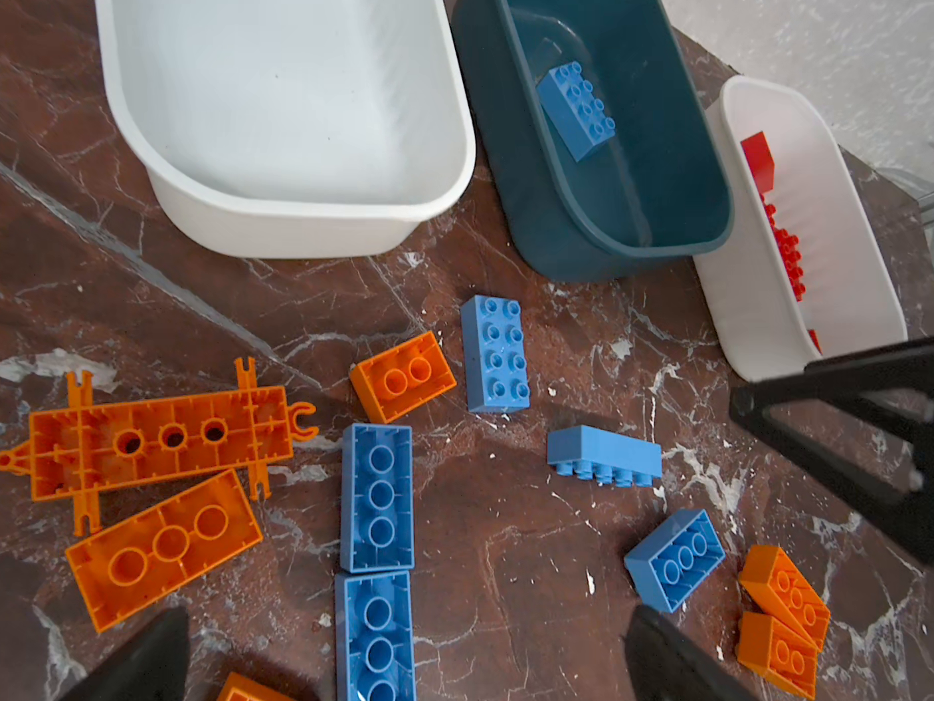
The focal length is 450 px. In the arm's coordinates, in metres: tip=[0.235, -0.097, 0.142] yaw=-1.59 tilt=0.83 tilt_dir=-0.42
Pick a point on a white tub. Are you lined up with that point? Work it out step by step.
White tub: at (286, 97)
Where the gripper would land if lowered vertically: (289, 574)
Offset right in the picture ≈ -0.019 m
Offset up in the picture ≈ 0.250 m
Picture right, in the arm's axes = (cos(yaw), sin(yaw)) = (cos(-1.59), sin(-1.59)) = (-0.019, -1.000)
Picture up, in the arm's axes = (-sin(yaw), cos(yaw)) = (1.000, -0.019)
Move = offset right * picture right + offset up * picture up = -0.019 * (-0.019, -1.000) + 0.250 * (1.000, -0.019) = (0.250, 0.014) m
New position = tip + move = (0.235, -0.097) + (0.250, 0.014) = (0.485, -0.083) m
Length of the move = sqrt(0.250^2 + 0.014^2) = 0.250 m
Lined up (within 0.02 m)? 0.250 >= 0.02, so no
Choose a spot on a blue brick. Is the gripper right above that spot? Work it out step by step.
Blue brick: at (490, 316)
Where the gripper would land if lowered vertically: (289, 574)
Offset right in the picture ≈ 0.108 m
Offset up in the picture ≈ 0.131 m
Picture right, in the arm's axes = (cos(yaw), sin(yaw)) = (cos(-1.59), sin(-1.59)) = (-0.019, -1.000)
Picture up, in the arm's axes = (-sin(yaw), cos(yaw)) = (1.000, -0.019)
Move = offset right * picture right + offset up * picture up = 0.108 * (-0.019, -1.000) + 0.131 * (1.000, -0.019) = (0.129, -0.110) m
New position = tip + move = (0.235, -0.097) + (0.129, -0.110) = (0.364, -0.207) m
Length of the move = sqrt(0.129^2 + (-0.110)^2) = 0.170 m
Lined up (within 0.02 m)? 0.170 >= 0.02, so no
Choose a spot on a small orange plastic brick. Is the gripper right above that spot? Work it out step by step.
Small orange plastic brick: at (397, 380)
Where the gripper would land if lowered vertically: (289, 574)
Offset right in the picture ≈ 0.047 m
Offset up in the picture ≈ 0.089 m
Picture right, in the arm's axes = (cos(yaw), sin(yaw)) = (cos(-1.59), sin(-1.59)) = (-0.019, -1.000)
Picture up, in the arm's axes = (-sin(yaw), cos(yaw)) = (1.000, -0.019)
Move = offset right * picture right + offset up * picture up = 0.047 * (-0.019, -1.000) + 0.089 * (1.000, -0.019) = (0.088, -0.049) m
New position = tip + move = (0.235, -0.097) + (0.088, -0.049) = (0.323, -0.146) m
Length of the move = sqrt(0.088^2 + (-0.049)^2) = 0.101 m
Lined up (within 0.02 m)? 0.101 >= 0.02, so no
